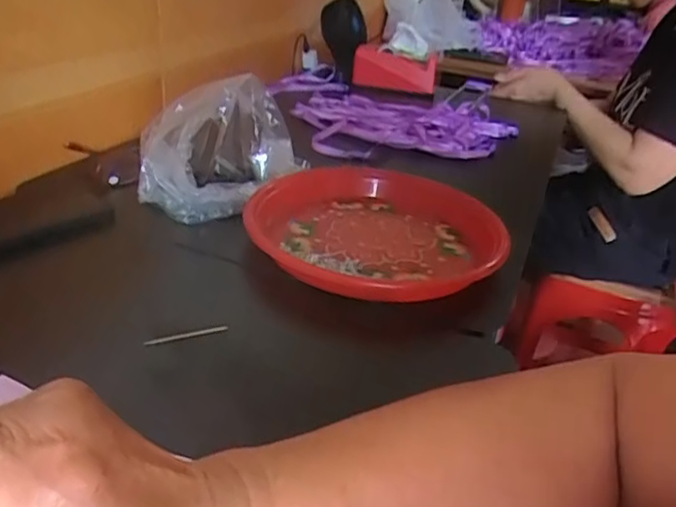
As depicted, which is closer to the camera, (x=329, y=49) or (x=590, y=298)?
(x=329, y=49)

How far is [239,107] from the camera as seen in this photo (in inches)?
23.79

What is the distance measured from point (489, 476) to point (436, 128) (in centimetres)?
67.7

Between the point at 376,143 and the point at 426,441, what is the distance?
588 millimetres

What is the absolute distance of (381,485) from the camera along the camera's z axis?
0.250 metres

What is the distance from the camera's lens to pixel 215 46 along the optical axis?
1263mm

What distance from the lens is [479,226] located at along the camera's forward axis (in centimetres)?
57.8

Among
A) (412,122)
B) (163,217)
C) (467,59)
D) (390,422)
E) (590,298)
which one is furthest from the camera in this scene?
(467,59)

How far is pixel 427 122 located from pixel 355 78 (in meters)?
0.217

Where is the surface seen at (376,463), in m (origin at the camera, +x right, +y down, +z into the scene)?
(0.016, 0.088, 0.258)

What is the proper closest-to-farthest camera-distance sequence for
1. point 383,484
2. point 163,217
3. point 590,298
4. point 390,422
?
point 383,484 < point 390,422 < point 163,217 < point 590,298

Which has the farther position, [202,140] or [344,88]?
[344,88]

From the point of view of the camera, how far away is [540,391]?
1.016 ft

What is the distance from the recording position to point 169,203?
0.560 metres

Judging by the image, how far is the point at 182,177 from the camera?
55.3cm

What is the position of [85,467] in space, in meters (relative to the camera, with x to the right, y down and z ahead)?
(-0.071, 0.060, 0.173)

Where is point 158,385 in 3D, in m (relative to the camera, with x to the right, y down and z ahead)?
(-0.116, 0.086, 0.397)

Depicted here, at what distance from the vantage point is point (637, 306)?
3.876 ft

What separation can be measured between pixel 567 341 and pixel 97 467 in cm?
152.9

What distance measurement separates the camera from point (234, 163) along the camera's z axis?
26.35 inches

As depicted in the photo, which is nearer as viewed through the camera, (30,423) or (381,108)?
(30,423)

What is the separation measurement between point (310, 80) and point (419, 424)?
85.3cm

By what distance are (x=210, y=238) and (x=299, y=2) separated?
624mm
